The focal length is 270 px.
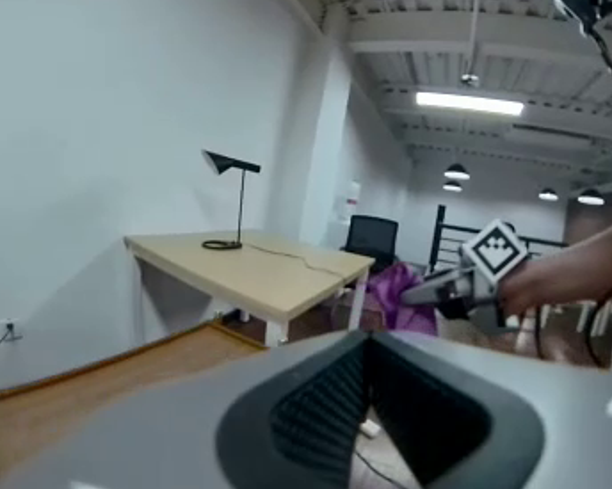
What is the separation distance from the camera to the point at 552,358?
1582 millimetres

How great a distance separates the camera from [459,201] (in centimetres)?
452.6

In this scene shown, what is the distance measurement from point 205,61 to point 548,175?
570.3cm

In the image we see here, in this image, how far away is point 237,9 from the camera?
1236 mm

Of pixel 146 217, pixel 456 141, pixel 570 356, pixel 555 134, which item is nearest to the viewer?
pixel 146 217

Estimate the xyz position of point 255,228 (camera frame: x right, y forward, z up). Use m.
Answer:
(-0.374, 1.986, 0.114)

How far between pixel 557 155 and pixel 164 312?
5.84 m

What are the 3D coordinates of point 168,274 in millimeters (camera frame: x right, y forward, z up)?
(-744, 1420, -176)

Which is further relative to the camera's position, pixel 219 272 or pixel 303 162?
pixel 303 162

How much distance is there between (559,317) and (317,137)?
335.2 cm

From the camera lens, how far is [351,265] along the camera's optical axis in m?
1.31

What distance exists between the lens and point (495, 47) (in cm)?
139.6

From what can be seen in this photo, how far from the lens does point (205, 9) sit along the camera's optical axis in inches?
42.84

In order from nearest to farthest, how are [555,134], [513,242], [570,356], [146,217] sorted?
[513,242]
[146,217]
[570,356]
[555,134]

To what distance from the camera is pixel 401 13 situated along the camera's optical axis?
1.69m

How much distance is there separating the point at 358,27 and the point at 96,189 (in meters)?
2.38

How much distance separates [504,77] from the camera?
2210 millimetres

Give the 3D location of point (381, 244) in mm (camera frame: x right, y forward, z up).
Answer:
(654, 2279, -9)

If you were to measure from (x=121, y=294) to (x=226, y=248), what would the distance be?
57.3 centimetres

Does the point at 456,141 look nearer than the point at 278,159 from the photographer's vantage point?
No

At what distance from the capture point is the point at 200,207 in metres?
1.51

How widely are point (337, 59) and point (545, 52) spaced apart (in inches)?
68.22
